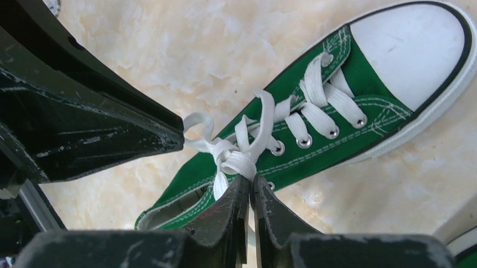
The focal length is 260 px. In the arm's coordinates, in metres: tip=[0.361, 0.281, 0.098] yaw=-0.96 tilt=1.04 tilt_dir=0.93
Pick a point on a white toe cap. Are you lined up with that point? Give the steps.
White toe cap: pixel (408, 37)
Going straight down, the gripper lands at: (295, 176)
Offset right in the picture ≈ 0.085 m
Offset up in the picture ≈ 0.082 m
Picture right, in the arm's axes = (cos(yaw), sin(yaw)) = (cos(-0.96), sin(-0.96)) = (0.574, -0.819)
Picture up, in the arm's axes = (-sin(yaw), cos(yaw)) = (0.819, 0.574)
Move = offset right × picture right + offset up × picture up = 0.085 × (0.574, -0.819) + 0.082 × (0.819, 0.574) = (0.116, -0.023) m
Target = tip + move = (0.361, 0.281) + (0.116, -0.023) = (0.477, 0.258) m
Length of the move = √(0.116² + (-0.023)²) = 0.118 m
Lined up (within 0.02 m)? 0.118 ≥ 0.02, so no
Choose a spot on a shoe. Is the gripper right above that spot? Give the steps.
Shoe: pixel (375, 81)
Going straight down, the gripper lands at: (295, 176)
Offset right in the picture ≈ 0.065 m
Offset up in the picture ≈ 0.058 m
Picture right, in the arm's axes = (cos(yaw), sin(yaw)) = (cos(-0.96), sin(-0.96)) = (0.574, -0.819)
Picture up, in the arm's axes = (-sin(yaw), cos(yaw)) = (0.819, 0.574)
Move = offset right × picture right + offset up × picture up = 0.065 × (0.574, -0.819) + 0.058 × (0.819, 0.574) = (0.085, -0.020) m
Target = tip + move = (0.361, 0.281) + (0.085, -0.020) = (0.446, 0.261) m
Length of the move = √(0.085² + (-0.020)²) = 0.087 m
Lined up (within 0.02 m)? 0.087 ≥ 0.02, so no
